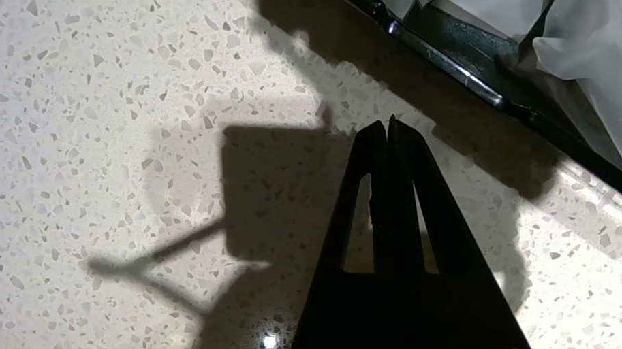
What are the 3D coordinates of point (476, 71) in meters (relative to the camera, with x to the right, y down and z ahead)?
(0.052, -0.032, 0.133)

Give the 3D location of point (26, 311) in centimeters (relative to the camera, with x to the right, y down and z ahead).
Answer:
(-12.6, 6.0, 20.9)

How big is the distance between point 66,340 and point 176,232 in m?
0.07

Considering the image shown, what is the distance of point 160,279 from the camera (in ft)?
0.64

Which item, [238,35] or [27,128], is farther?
[27,128]

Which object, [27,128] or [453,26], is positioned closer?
[453,26]

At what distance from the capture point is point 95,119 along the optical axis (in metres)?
0.19

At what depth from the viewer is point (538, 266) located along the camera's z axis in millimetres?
171

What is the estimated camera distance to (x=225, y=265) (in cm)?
19.0

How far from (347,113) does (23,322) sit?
0.566 ft

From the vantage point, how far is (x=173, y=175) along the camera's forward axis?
18.5 cm

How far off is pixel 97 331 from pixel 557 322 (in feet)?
0.65

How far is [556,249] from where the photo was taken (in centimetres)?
16.9

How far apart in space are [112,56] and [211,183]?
0.06 metres

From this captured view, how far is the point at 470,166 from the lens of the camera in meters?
0.17

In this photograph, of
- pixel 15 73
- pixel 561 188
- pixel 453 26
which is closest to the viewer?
pixel 453 26

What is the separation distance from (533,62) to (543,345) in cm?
11.9

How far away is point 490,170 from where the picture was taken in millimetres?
166

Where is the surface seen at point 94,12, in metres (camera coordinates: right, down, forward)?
(-0.083, -0.063, 0.177)

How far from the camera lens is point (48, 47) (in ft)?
0.60

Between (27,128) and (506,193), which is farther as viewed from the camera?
(27,128)

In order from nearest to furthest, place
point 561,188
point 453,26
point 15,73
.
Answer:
point 453,26 → point 561,188 → point 15,73

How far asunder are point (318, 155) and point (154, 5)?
3.34 inches
